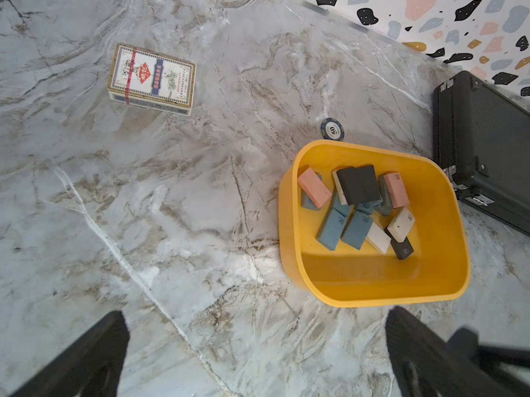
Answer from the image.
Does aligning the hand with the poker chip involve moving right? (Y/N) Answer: Y.
